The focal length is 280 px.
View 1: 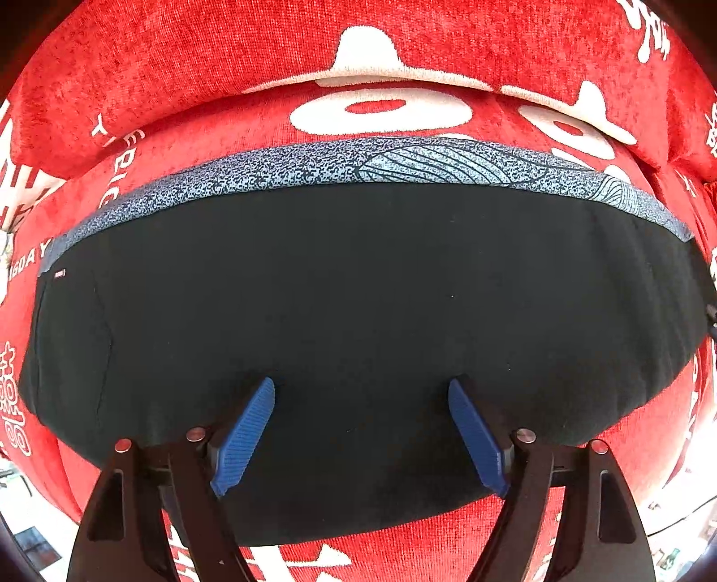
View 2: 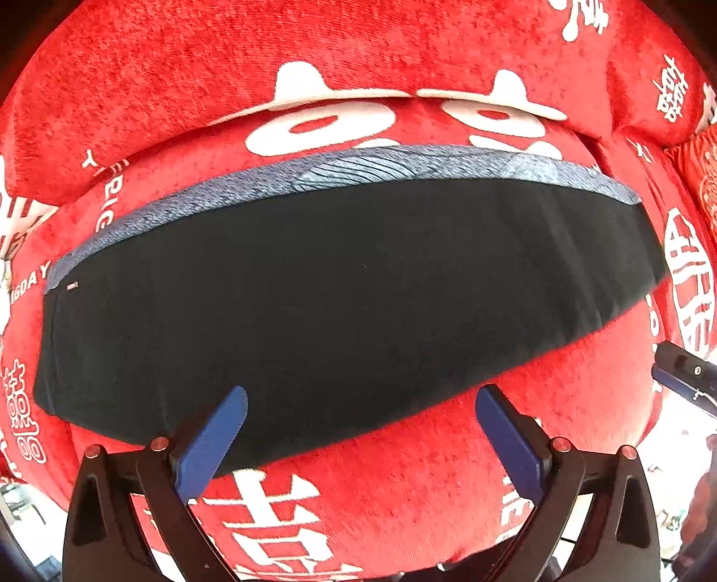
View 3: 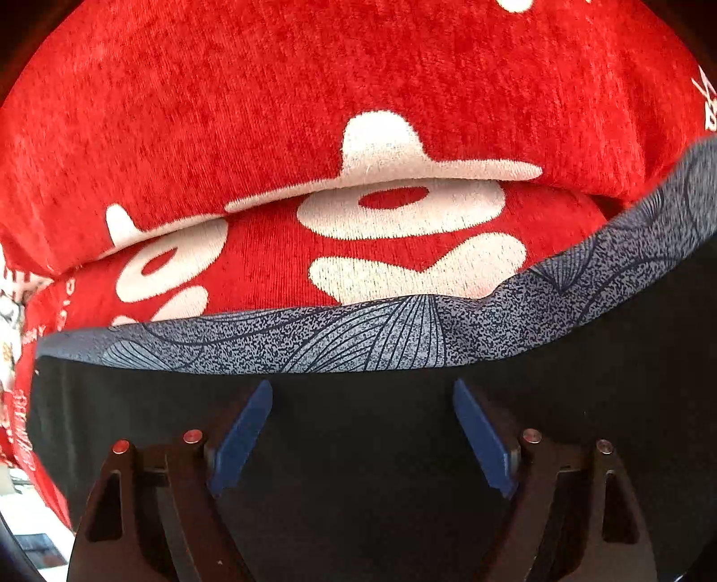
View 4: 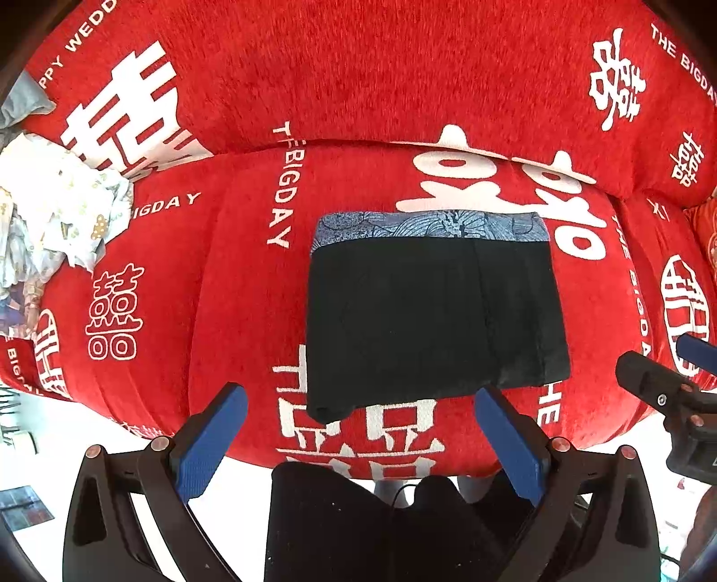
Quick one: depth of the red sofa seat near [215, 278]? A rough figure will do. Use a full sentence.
The red sofa seat near [215, 278] appears at a camera distance of 36 centimetres.

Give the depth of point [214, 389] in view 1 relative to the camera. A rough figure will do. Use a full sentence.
The estimated depth of point [214, 389] in view 1 from the camera is 11 centimetres.

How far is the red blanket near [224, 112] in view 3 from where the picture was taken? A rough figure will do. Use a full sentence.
The camera's distance to the red blanket near [224, 112] in view 3 comes out to 10 centimetres.

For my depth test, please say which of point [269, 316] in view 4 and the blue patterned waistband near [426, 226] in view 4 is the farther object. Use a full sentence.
Of the two, point [269, 316] in view 4 and the blue patterned waistband near [426, 226] in view 4, the farther is point [269, 316] in view 4.

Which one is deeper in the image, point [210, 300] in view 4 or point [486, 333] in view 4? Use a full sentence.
When point [486, 333] in view 4 and point [210, 300] in view 4 are compared by camera distance, the farther is point [210, 300] in view 4.

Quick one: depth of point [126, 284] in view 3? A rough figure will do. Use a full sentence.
From the lens, point [126, 284] in view 3 is about 19 centimetres away.

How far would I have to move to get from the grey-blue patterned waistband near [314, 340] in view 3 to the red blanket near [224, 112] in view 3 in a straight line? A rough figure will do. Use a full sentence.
The 3D distance between the grey-blue patterned waistband near [314, 340] in view 3 and the red blanket near [224, 112] in view 3 comes to 13 centimetres.

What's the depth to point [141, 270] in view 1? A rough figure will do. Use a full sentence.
The camera depth at point [141, 270] in view 1 is 13 centimetres.

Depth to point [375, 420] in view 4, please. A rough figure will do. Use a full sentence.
Measured from the camera, point [375, 420] in view 4 is 30 centimetres away.

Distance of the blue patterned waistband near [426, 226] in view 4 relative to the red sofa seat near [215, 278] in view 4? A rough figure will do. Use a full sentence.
A straight line from the red sofa seat near [215, 278] in view 4 to the blue patterned waistband near [426, 226] in view 4 would be 29 centimetres long.

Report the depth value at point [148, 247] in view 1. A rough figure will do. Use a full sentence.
Point [148, 247] in view 1 has a depth from the camera of 13 centimetres.

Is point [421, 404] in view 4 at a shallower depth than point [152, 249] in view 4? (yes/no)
yes

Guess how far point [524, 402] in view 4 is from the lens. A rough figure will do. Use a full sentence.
Measured from the camera, point [524, 402] in view 4 is 28 centimetres away.

